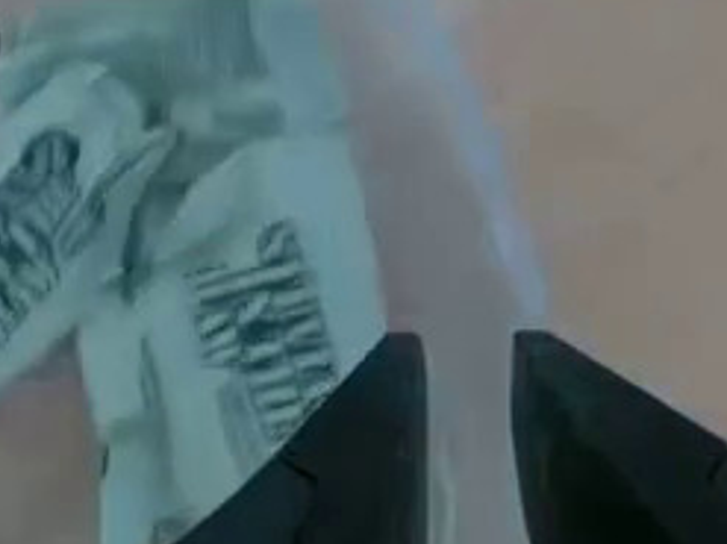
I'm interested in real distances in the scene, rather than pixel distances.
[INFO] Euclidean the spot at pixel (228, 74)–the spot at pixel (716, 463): 8.8 centimetres
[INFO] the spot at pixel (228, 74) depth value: 13.5 centimetres
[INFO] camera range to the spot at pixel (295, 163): 13.4 centimetres
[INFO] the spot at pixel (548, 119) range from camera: 16.2 centimetres
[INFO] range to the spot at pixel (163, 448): 14.1 centimetres
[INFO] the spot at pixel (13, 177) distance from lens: 13.4 centimetres
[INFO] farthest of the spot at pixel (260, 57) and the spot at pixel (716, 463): The spot at pixel (260, 57)
